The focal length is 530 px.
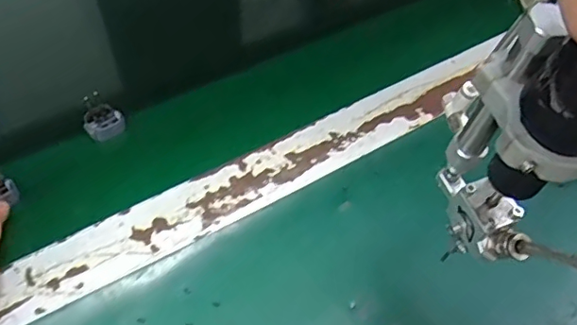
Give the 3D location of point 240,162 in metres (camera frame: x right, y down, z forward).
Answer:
(-0.035, 0.000, 0.397)

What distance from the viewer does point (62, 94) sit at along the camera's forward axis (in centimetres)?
109.6

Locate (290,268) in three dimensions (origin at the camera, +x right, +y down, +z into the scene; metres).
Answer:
(0.001, 0.070, 0.347)

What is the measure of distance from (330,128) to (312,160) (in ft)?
0.115

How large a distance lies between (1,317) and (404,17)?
42.5cm

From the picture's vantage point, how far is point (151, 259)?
0.343 metres

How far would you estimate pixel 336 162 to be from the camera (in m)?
0.396

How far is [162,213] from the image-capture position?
0.366m

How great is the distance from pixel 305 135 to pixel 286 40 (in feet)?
2.033

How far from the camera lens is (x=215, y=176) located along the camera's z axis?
387 millimetres

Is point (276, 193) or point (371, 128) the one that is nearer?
point (276, 193)

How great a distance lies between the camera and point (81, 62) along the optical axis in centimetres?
104.5

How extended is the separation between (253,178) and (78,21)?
29.47 inches

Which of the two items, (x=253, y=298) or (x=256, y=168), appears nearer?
(x=253, y=298)

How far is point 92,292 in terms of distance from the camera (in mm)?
328

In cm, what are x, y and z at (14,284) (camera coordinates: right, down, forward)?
(-16.7, 7.5, 33.1)

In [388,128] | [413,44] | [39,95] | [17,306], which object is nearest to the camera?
[17,306]

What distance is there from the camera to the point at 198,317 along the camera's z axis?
0.320 m

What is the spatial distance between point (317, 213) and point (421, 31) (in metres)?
0.256

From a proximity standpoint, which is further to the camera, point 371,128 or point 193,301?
point 371,128

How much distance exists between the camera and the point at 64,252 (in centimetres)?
34.5

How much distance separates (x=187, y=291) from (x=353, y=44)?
1.124 ft

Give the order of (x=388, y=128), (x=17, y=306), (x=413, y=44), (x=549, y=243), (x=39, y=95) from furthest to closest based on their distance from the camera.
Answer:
(x=39, y=95), (x=413, y=44), (x=388, y=128), (x=549, y=243), (x=17, y=306)
